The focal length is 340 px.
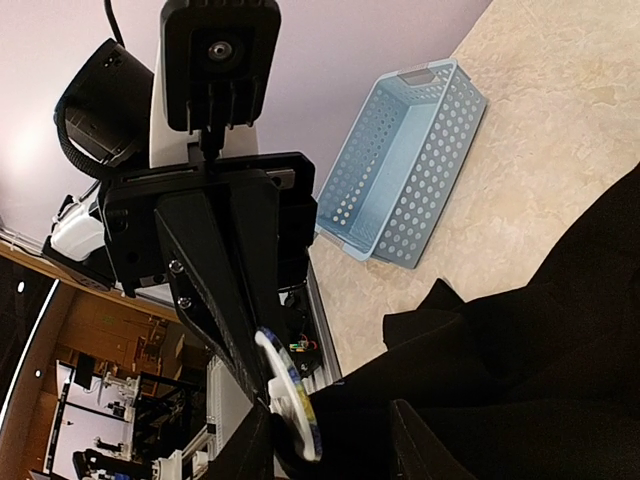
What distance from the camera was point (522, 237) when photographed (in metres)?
0.317

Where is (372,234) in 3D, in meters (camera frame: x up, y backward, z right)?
(0.010, -0.546, 0.080)

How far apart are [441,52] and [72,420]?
3.806 m

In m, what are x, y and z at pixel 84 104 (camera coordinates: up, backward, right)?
(0.074, -0.144, -0.130)

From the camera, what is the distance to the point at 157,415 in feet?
10.070

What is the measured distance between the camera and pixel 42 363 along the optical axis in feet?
11.643

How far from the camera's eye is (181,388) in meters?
3.160

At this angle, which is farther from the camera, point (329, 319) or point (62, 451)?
point (62, 451)

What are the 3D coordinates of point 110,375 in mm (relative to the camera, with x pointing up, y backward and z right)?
(-1273, -2618, -2006)

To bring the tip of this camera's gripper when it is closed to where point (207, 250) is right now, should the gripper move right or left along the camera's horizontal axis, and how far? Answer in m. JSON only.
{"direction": "left", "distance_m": 0.040}

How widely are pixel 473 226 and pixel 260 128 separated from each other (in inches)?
16.42

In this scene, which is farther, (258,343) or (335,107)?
(335,107)

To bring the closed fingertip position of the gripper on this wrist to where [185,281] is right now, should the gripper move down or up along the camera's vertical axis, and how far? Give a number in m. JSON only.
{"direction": "up", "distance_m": 0.036}

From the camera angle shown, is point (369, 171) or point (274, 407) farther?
point (369, 171)

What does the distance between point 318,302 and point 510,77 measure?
491 mm

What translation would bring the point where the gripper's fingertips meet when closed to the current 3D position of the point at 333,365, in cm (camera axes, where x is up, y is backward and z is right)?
(-14.2, -41.7, 1.6)

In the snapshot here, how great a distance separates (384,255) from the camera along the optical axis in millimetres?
410

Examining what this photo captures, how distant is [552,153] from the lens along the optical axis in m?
0.312

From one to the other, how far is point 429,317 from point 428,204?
14.3 centimetres

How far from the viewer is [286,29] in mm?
505

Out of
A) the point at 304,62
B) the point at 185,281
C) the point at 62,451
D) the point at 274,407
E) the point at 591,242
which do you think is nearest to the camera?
the point at 274,407

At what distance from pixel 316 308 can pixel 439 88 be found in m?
0.425

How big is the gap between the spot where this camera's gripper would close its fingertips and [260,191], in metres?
0.084

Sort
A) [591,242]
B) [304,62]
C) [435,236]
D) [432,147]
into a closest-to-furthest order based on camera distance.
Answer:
[591,242]
[432,147]
[435,236]
[304,62]

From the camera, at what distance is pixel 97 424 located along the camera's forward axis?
2.509 m

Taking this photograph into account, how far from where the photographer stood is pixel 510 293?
0.289 meters

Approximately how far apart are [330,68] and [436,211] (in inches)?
13.09
